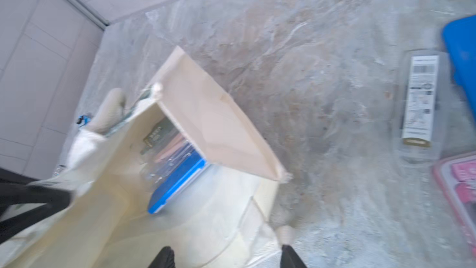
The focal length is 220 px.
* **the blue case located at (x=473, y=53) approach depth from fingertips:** 21.1cm.
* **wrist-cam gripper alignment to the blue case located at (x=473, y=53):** 29.6cm right, 4.7cm up.
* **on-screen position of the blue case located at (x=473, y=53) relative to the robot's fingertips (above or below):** Above.
